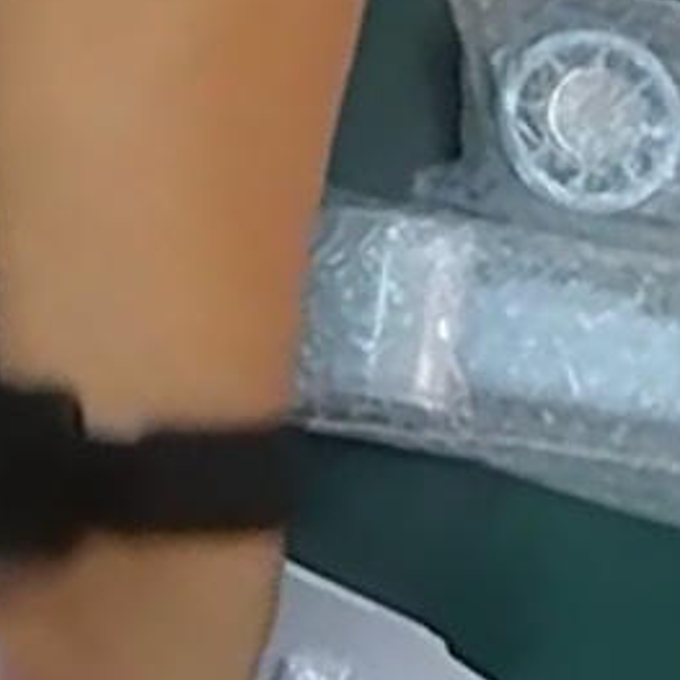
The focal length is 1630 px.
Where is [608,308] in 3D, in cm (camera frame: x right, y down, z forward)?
(8.1, -0.9, 49.0)

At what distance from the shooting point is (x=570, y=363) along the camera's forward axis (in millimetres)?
489

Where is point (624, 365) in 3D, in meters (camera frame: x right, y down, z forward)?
(0.085, 0.008, 0.489)

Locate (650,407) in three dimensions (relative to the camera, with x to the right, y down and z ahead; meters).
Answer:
(0.093, 0.020, 0.493)

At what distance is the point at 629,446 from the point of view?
49.7cm

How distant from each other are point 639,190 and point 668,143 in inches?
0.67

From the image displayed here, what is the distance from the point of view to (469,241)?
19.34 inches

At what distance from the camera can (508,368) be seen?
1.609 feet

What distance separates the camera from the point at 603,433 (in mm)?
496

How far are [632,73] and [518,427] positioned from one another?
0.113m

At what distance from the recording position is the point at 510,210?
49.7 centimetres

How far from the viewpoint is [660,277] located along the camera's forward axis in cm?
49.1

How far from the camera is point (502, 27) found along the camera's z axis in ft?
1.611

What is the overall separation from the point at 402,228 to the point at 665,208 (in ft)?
0.263

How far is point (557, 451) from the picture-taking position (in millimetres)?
498
